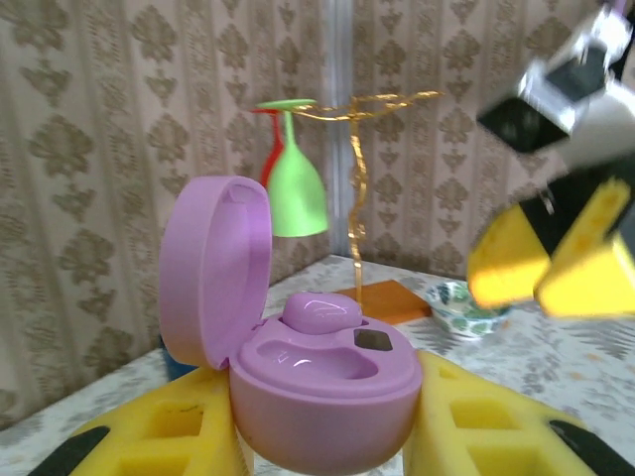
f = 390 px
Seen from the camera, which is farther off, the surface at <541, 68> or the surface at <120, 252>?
the surface at <120, 252>
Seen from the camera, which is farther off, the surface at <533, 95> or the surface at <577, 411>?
the surface at <577, 411>
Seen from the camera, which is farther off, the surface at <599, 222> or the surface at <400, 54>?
the surface at <400, 54>
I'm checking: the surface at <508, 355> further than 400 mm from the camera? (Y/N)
Y
